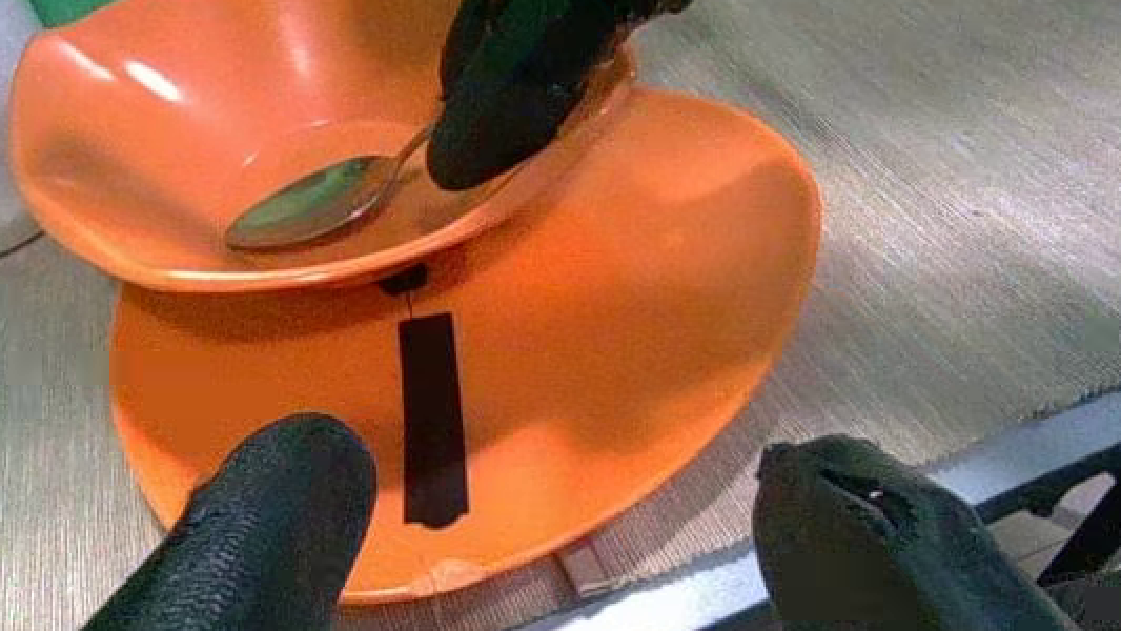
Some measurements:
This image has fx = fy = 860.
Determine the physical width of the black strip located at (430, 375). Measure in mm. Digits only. 16
